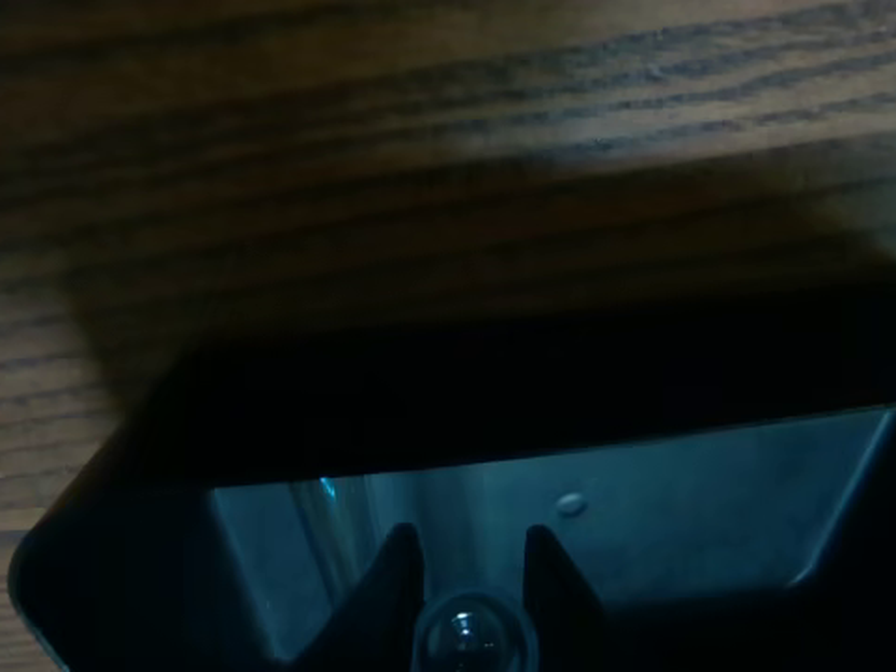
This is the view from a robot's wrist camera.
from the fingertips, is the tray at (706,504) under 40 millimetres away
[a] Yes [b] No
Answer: b
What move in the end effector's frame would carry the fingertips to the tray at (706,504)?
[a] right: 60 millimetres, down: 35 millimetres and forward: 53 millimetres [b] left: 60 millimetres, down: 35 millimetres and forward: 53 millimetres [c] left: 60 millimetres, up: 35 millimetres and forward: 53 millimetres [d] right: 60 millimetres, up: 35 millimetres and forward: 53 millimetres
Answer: a
